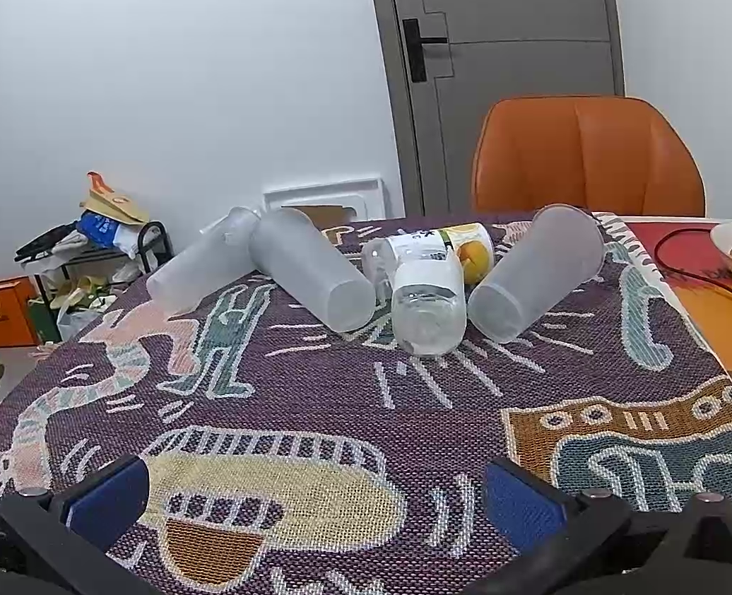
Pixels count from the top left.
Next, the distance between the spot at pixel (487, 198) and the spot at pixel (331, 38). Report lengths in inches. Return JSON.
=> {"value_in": 44.5}
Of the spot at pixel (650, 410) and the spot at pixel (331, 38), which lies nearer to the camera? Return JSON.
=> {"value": "spot at pixel (650, 410)"}
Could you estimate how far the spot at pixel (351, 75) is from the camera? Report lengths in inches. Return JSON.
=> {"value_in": 68.6}
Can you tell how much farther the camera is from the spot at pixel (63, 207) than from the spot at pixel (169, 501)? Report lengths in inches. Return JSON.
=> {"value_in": 68.1}
